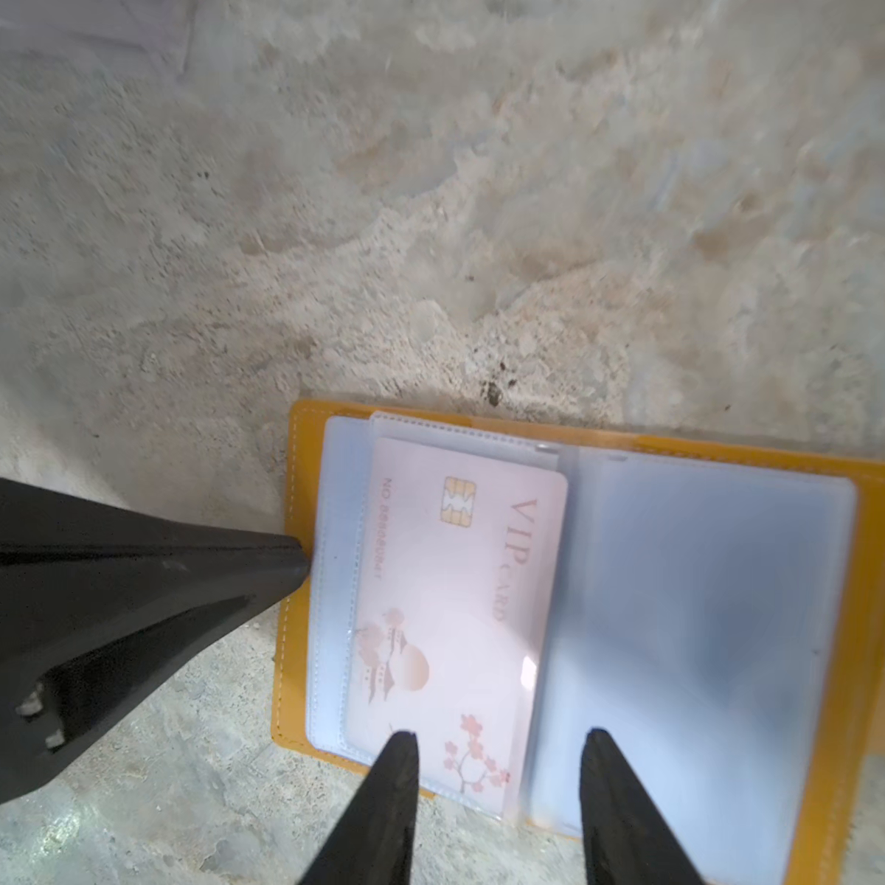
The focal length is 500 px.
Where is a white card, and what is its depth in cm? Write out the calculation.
Location: (464, 521)
Edges: (421, 779), (472, 455)
Apparent span = √((472 − 421)² + (779 − 455)²) = 328 px
Physical span ≈ 8.9 cm
Depth = focal length × physical span ÷ apparent span = 500 × 8.9 ÷ 328 = 13.6 cm
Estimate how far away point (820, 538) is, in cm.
11.3
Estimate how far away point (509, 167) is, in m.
0.130
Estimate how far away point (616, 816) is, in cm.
7.0
